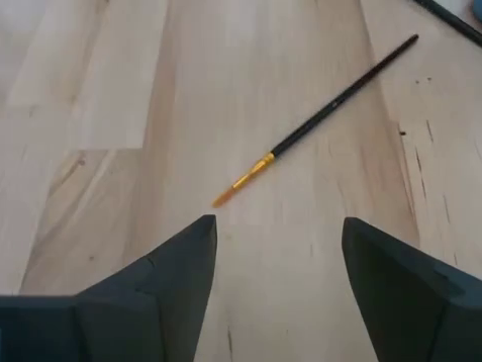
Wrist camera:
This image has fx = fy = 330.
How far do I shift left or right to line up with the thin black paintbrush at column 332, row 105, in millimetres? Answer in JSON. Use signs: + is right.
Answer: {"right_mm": 35}
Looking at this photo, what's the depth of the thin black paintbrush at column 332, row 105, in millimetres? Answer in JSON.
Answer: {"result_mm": 187}
